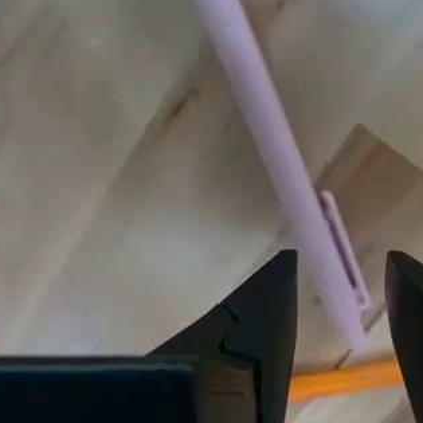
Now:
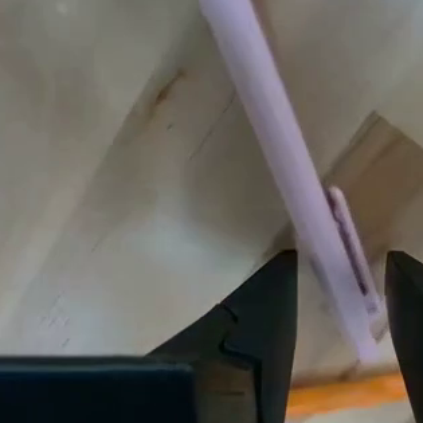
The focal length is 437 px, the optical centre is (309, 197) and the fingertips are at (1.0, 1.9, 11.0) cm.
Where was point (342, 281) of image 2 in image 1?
[333, 276]
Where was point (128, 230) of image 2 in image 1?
[141, 230]
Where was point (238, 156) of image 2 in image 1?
[241, 164]
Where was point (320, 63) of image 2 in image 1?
[312, 84]
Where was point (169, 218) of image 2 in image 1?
[177, 220]
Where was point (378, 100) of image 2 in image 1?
[362, 113]
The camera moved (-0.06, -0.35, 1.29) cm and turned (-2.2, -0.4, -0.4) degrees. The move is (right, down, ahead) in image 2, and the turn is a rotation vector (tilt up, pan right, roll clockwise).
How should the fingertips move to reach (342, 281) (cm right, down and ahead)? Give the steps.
In image 1: (333, 276)
Lens distortion: small
With the camera's turn undone = (333, 276) rotated by (2.2, 0.4, 0.4) degrees = (335, 259)
Parallax in y = 259 - 281 = -22 px
Pixels from centre = 259 - 197 = 62 px
Depth = (focal length * move down - pixels from centre * move ahead) / parallax = (437 * (-0.35) - 62 * 1.29) / (-22) = (-152.95 - 79.98) / (-22) = -232.93 / (-22) = 10.6 cm
Right of the camera = (x - centre x) * depth / focal length = (342 - 309) * 10.6 / 437 = 0.8 cm
Down from the camera = (y - centre y) * depth / focal length = (281 - 197) * 10.6 / 437 = 2.0 cm
From the fingertips = (right, down, depth) - fingertips = (0.8, 2.0, 10.6) - (1.0, 1.9, 11.0) = (-0.2, 0.1, -0.4) cm
Between the fingers? yes
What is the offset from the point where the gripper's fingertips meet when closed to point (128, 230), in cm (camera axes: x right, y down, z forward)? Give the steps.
In image 1: (141, 230)
Lens distortion: small
With the camera's turn undone = (141, 230) rotated by (2.2, 0.4, 0.4) degrees = (145, 212)
Parallax in y = 212 - 230 = -18 px
Pixels from centre = 212 - 197 = 15 px
Depth = (focal length * move down - pixels from centre * move ahead) / parallax = (437 * (-0.35) - 15 * 1.29) / (-18) = (-152.95 - 19.35) / (-18) = -172.3 / (-18) = 9.6 cm
Right of the camera = (x - centre x) * depth / focal length = (128 - 309) * 9.6 / 437 = -4.0 cm
Down from the camera = (y - centre y) * depth / focal length = (230 - 197) * 9.6 / 437 = 0.7 cm
From the fingertips = (right, down, depth) - fingertips = (-4.0, 0.7, 9.6) - (1.0, 1.9, 11.0) = (-5.0, -1.2, -1.4) cm
Between the fingers? maybe
